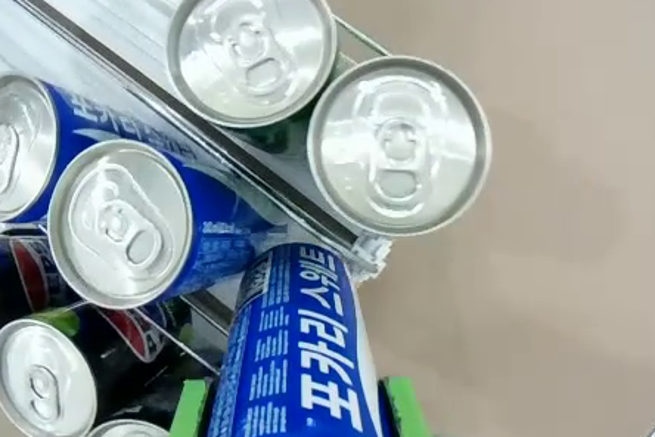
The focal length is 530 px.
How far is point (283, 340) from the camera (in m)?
0.14
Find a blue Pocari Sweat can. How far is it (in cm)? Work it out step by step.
Location: (148, 226)
Opposite edges: (141, 144), (182, 295)
Apparent span = √((182 − 141)² + (295 − 144)²) = 156 px
True span ≈ 4.9 cm
Depth = focal length × true span ÷ apparent span = 530 × 4.9 ÷ 156 = 16.6 cm
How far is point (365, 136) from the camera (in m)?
0.15
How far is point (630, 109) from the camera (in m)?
0.27
